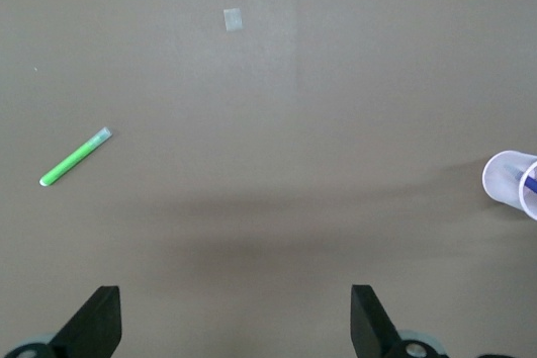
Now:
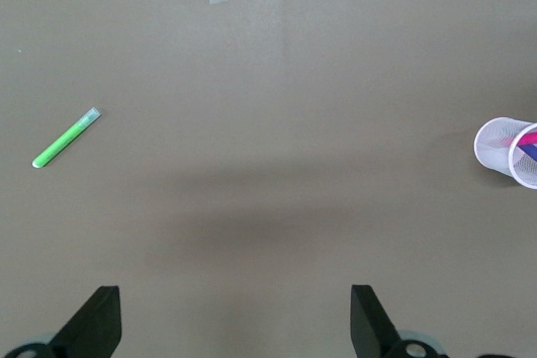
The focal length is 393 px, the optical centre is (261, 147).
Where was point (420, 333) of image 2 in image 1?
out of view
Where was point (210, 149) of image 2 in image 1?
[220, 173]
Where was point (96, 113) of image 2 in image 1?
[107, 133]
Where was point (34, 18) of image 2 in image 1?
[53, 38]
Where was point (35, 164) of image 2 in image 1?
[43, 182]
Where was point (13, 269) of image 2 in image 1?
[11, 290]
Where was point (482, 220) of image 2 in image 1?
[491, 254]
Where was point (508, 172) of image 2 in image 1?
[517, 205]
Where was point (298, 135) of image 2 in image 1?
[308, 161]
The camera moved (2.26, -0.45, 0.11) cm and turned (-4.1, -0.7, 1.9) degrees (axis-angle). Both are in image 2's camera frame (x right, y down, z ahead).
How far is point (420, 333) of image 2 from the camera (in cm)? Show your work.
Match in image 1: out of view, so can't triangulate
Depth by eye ≈ 65.3 cm
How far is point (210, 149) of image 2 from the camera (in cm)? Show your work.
Match in image 1: (220, 173)
Lens distortion: small
Without the rotation = (220, 173) rotated by (4.1, 0.7, -1.9) degrees = (225, 146)
Parallax in x = 225 - 210 = 15 px
Pixels from centre = 225 - 261 = -36 px
Depth = (focal length × move right - pixels from centre × move ahead) / parallax = (393 × 2.26 - (-36) × 0.11) / 15 = (888.18 - (-3.96)) / 15 = 892.14 / 15 = 59.5 cm
